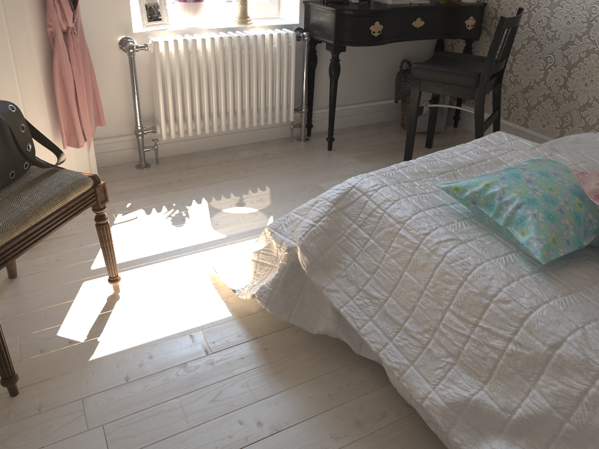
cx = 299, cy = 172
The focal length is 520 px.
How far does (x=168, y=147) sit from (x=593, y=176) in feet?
7.29

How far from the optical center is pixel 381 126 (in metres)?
3.51

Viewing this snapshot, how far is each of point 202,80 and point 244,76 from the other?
0.25 m

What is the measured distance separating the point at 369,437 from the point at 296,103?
87.0 inches

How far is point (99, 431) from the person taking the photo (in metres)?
1.31

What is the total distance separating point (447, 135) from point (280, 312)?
221cm

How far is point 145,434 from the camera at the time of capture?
1310 millimetres

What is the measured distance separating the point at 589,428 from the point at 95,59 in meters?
2.47

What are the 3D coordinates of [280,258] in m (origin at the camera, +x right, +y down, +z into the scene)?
(-0.06, 0.28, 1.71)

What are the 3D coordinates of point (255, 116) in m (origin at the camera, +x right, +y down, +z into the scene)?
(-0.25, -0.32, 2.93)

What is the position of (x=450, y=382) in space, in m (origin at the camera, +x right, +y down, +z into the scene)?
(0.33, 0.46, 1.14)

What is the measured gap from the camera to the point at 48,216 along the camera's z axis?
4.81ft

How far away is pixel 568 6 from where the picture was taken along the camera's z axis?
8.96 ft

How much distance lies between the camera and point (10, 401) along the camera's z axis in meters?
1.39

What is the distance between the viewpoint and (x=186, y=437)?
1305mm

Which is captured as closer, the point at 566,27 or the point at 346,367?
the point at 346,367

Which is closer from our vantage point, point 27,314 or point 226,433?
point 226,433

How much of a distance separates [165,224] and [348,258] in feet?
3.50

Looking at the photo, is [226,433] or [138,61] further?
[138,61]

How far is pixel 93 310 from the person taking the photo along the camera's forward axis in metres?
1.73

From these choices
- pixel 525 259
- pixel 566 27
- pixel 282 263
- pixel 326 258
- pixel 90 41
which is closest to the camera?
pixel 525 259

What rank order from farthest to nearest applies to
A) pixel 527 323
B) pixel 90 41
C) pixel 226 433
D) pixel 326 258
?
pixel 90 41 > pixel 326 258 > pixel 226 433 > pixel 527 323

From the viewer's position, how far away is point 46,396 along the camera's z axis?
141cm
